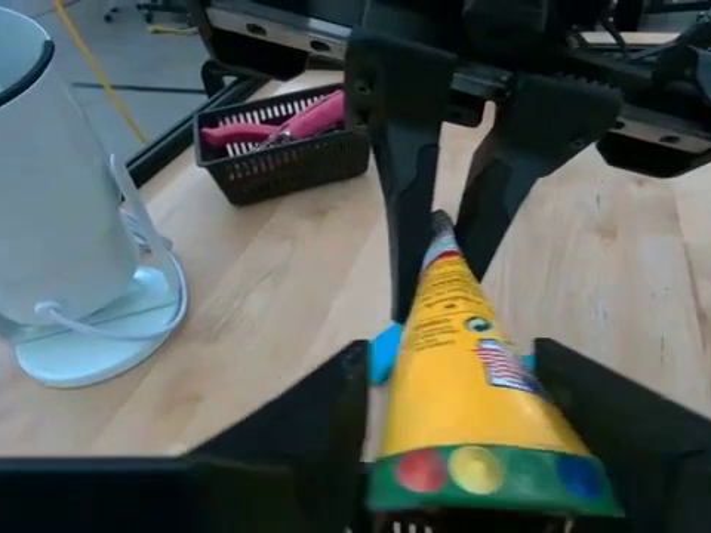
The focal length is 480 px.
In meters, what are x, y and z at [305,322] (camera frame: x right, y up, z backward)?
(-0.033, -0.039, -0.338)

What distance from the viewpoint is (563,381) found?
83 mm

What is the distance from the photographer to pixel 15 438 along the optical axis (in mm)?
301

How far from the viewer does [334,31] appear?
0.148 meters

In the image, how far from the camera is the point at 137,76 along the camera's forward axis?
3.576m

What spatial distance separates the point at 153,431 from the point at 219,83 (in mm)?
540

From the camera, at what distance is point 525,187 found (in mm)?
150

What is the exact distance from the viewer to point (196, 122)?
1.557ft

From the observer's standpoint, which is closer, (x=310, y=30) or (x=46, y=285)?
(x=310, y=30)

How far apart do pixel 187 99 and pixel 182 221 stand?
123.55 inches

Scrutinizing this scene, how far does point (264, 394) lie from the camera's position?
298 mm

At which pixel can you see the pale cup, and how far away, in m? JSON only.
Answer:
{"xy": [15, 193], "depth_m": 0.242}

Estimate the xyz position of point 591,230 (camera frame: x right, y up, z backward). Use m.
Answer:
(0.191, 0.029, -0.370)

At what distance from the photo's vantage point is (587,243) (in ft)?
1.178

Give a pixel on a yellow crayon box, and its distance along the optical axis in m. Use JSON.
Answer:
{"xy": [452, 356], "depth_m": 0.085}

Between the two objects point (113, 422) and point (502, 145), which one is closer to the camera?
point (502, 145)

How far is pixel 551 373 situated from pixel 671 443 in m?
0.032

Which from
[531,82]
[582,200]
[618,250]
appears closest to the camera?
[531,82]

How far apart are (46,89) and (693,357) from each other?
0.372 metres
